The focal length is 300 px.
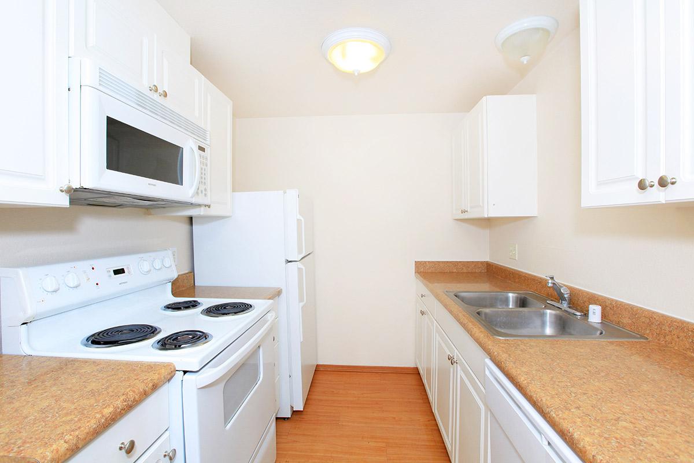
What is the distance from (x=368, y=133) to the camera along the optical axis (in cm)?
278

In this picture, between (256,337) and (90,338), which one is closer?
(90,338)

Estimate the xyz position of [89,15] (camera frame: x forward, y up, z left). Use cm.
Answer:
(99, 71, 85)

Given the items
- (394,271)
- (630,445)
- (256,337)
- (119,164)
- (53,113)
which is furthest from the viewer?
(394,271)

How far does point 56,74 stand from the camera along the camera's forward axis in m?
0.89

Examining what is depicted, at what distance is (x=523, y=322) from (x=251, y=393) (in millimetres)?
1388

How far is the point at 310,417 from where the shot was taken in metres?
2.14

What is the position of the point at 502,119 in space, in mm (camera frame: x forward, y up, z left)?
(1944, 728, -1010)

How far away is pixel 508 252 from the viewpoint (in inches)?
92.4

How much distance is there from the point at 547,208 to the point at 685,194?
1185mm

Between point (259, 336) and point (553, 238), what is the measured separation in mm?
1742

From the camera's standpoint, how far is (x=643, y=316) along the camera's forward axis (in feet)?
3.74

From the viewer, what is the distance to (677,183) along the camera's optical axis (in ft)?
2.45

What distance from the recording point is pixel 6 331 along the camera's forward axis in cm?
99

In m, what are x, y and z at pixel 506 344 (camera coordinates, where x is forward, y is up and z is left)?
(1.06, -0.40, -0.57)

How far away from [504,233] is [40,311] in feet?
8.93

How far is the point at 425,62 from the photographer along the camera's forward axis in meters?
1.87

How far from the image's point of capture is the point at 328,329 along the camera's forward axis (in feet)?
9.28

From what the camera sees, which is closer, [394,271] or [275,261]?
[275,261]

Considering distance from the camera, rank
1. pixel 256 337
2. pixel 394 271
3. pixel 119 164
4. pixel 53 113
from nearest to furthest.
1. pixel 53 113
2. pixel 119 164
3. pixel 256 337
4. pixel 394 271

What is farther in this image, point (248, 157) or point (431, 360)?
point (248, 157)

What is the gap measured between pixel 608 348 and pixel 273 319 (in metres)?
1.48

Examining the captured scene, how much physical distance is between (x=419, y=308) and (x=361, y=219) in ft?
3.10
